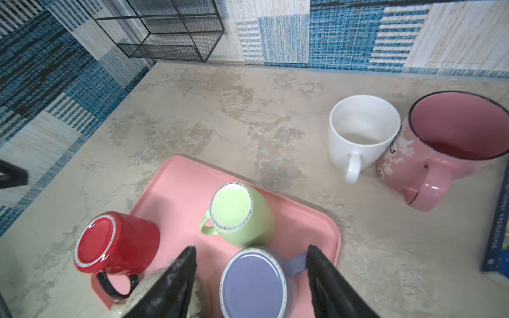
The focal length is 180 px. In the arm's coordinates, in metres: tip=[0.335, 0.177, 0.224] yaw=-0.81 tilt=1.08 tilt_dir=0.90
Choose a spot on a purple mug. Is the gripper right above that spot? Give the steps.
Purple mug: at (258, 285)
Going straight down, the gripper lands at: (278, 271)
Error right in the picture ~ -0.022 m
Error up in the picture ~ -0.010 m
Picture right, in the arm's axes = (cos(yaw), sin(yaw)) = (cos(-0.81), sin(-0.81)) = (0.689, -0.724)
Picture up, in the arm's axes = (-sin(yaw), cos(yaw)) = (0.724, 0.689)
Move = error right * picture right + error up * picture up = -0.022 * (0.689, -0.724) + (-0.010) * (0.724, 0.689) = (-0.022, 0.009) m
Target = tip + move = (0.335, 0.177) + (-0.022, 0.009) = (0.313, 0.186) m
Distance to move = sqrt((-0.022)**2 + 0.009**2) = 0.024 m
Lined up (within 0.02 m)? 0.024 >= 0.02, so no
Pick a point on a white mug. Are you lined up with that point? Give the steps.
White mug: at (364, 120)
Going straight down, the gripper lands at: (278, 271)
Error right in the picture ~ 0.151 m
Error up in the picture ~ 0.189 m
Picture right, in the arm's axes = (cos(yaw), sin(yaw)) = (cos(-0.81), sin(-0.81)) = (0.689, -0.724)
Picture up, in the arm's axes = (-sin(yaw), cos(yaw)) = (0.724, 0.689)
Move = error right * picture right + error up * picture up = 0.151 * (0.689, -0.724) + 0.189 * (0.724, 0.689) = (0.241, 0.021) m
Target = tip + move = (0.335, 0.177) + (0.241, 0.021) = (0.576, 0.198) m
Distance to move = sqrt(0.241**2 + 0.021**2) = 0.242 m
Lined up (within 0.02 m)? 0.242 >= 0.02, so no
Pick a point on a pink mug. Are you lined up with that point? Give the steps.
Pink mug: at (453, 135)
Going straight down, the gripper lands at: (278, 271)
Error right in the picture ~ 0.232 m
Error up in the picture ~ 0.134 m
Picture right, in the arm's axes = (cos(yaw), sin(yaw)) = (cos(-0.81), sin(-0.81)) = (0.689, -0.724)
Picture up, in the arm's axes = (-sin(yaw), cos(yaw)) = (0.724, 0.689)
Move = error right * picture right + error up * picture up = 0.232 * (0.689, -0.724) + 0.134 * (0.724, 0.689) = (0.257, -0.076) m
Target = tip + move = (0.335, 0.177) + (0.257, -0.076) = (0.592, 0.101) m
Distance to move = sqrt(0.257**2 + (-0.076)**2) = 0.268 m
Lined up (within 0.02 m)? 0.268 >= 0.02, so no
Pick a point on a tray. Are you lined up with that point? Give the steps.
Tray: at (174, 202)
Going straight down, the gripper lands at: (278, 271)
Error right in the picture ~ -0.213 m
Error up in the picture ~ 0.123 m
Picture right, in the arm's axes = (cos(yaw), sin(yaw)) = (cos(-0.81), sin(-0.81)) = (0.689, -0.724)
Picture up, in the arm's axes = (-sin(yaw), cos(yaw)) = (0.724, 0.689)
Move = error right * picture right + error up * picture up = -0.213 * (0.689, -0.724) + 0.123 * (0.724, 0.689) = (-0.058, 0.239) m
Target = tip + move = (0.335, 0.177) + (-0.058, 0.239) = (0.277, 0.416) m
Distance to move = sqrt((-0.058)**2 + 0.239**2) = 0.246 m
Lined up (within 0.02 m)? 0.246 >= 0.02, so no
